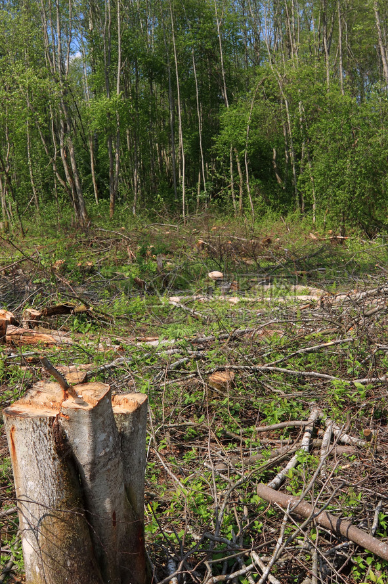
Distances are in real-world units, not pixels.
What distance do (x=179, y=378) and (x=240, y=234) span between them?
842cm

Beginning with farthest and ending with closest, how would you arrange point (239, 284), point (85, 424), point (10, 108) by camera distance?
point (10, 108)
point (239, 284)
point (85, 424)

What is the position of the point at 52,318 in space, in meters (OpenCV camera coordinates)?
(-1.54, 0.30, 5.90)

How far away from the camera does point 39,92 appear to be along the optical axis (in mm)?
15254

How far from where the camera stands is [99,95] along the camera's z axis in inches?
726

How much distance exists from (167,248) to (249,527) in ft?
25.1

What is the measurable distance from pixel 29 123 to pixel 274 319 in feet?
45.1

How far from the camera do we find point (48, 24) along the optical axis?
1852 cm

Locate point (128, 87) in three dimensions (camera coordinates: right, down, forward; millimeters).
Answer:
(-2714, -8525, 22514)

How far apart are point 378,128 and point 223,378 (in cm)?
1340

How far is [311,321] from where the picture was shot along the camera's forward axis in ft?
15.8

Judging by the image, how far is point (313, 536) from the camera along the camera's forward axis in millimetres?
2483

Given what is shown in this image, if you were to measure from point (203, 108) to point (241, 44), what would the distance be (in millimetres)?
3747

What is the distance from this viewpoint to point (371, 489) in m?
2.71

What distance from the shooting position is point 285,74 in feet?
60.0

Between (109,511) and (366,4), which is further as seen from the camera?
(366,4)

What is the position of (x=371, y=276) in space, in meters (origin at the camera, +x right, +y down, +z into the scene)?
(2.40, -0.21, 7.08)

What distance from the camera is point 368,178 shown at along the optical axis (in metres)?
14.6

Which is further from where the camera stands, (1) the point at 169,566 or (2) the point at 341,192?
(2) the point at 341,192

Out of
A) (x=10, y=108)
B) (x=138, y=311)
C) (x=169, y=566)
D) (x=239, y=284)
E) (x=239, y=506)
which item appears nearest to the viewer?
(x=169, y=566)

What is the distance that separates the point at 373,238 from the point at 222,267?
5.90m

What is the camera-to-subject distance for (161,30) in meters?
21.9

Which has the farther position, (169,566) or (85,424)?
(169,566)
